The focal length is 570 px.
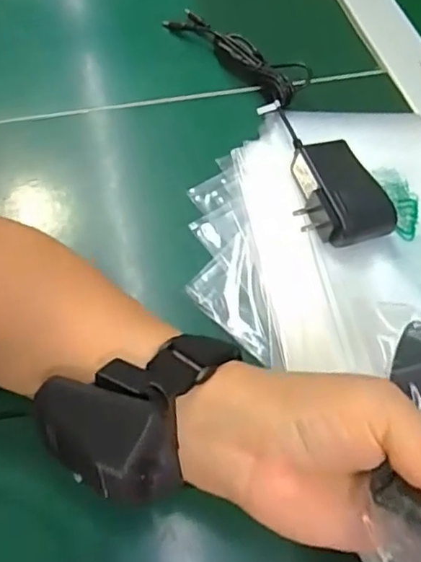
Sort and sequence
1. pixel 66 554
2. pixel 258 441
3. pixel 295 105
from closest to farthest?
1. pixel 258 441
2. pixel 66 554
3. pixel 295 105

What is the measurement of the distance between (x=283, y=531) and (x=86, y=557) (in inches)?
4.42

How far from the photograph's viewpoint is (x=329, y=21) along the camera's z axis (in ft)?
2.578

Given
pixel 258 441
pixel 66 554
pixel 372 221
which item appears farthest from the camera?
pixel 372 221

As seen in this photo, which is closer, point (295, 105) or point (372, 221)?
point (372, 221)

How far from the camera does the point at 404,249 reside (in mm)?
393

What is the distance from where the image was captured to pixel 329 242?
1.262ft

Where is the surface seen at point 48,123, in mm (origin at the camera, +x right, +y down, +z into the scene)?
(-131, -128, 434)

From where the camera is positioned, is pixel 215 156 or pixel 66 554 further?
pixel 215 156

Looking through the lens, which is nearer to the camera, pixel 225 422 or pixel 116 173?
pixel 225 422

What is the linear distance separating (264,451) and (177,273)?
0.165 m

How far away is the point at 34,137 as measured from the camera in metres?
0.427

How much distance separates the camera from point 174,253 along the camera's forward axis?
0.401m

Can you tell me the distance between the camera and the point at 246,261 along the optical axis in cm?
39.1

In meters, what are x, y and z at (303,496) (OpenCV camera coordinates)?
(0.036, 0.082, 0.255)

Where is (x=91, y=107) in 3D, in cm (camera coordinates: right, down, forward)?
(-9.8, -14.3, 44.3)

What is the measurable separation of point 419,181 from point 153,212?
0.192 m

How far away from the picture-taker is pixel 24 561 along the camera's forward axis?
1.024 feet

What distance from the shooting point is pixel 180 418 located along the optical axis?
0.260 metres

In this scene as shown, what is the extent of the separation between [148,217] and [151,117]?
0.314ft

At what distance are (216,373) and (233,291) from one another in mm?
123

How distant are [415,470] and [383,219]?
0.614 ft

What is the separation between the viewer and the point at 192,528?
0.327 m
